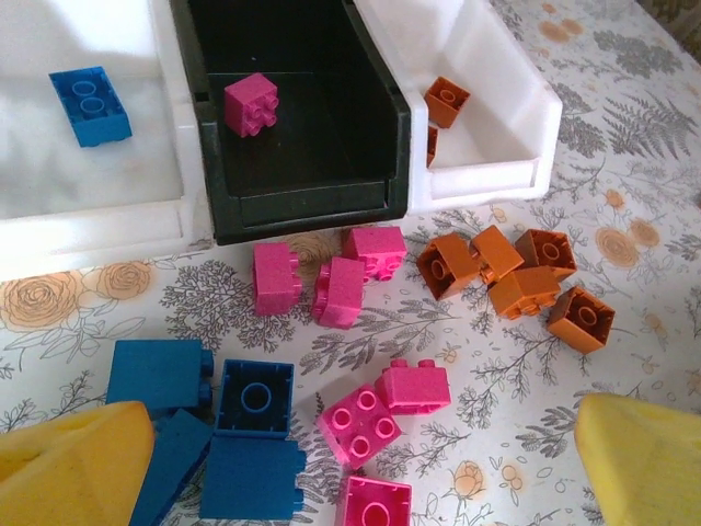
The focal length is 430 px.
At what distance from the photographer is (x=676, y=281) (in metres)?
0.349

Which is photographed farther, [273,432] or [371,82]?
[371,82]

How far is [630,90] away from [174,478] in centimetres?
57.6

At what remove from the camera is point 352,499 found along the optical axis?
19.8 centimetres

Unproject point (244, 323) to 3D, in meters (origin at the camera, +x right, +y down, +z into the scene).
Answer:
(-0.063, 0.035, 0.246)

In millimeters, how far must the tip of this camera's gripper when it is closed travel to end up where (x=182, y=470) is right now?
123

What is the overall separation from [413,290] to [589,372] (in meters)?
0.132

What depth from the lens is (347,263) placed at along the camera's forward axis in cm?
24.5

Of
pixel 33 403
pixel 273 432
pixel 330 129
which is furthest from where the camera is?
pixel 330 129

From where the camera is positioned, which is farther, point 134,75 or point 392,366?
point 134,75

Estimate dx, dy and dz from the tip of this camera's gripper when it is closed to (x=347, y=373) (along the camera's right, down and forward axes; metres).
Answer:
(-0.006, 0.029, 0.153)

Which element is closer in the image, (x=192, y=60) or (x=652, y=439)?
(x=652, y=439)

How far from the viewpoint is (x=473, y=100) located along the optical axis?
0.364 meters

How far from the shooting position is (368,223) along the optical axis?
27.2 centimetres

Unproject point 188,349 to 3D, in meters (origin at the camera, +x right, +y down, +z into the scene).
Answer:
(-0.078, 0.040, 0.201)

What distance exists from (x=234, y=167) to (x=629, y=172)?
36.5 centimetres

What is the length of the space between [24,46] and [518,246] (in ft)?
1.174

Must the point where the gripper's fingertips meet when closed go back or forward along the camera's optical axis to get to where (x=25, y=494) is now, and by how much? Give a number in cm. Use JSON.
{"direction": "back", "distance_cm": 3.2}

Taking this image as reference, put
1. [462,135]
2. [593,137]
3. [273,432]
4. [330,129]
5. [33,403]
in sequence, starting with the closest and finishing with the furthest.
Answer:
[273,432], [33,403], [330,129], [462,135], [593,137]

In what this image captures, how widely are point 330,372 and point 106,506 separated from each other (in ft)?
0.553

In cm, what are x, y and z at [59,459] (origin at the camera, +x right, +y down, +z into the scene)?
(-4.8, 3.2, 6.9)

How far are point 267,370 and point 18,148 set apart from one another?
0.717ft

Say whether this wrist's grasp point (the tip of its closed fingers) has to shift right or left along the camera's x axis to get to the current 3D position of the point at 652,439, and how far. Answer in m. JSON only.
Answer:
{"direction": "right", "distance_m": 0.048}

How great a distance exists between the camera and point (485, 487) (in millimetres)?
233

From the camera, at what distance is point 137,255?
221mm

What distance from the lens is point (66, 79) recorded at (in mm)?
273

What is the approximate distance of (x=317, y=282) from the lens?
25.3 centimetres
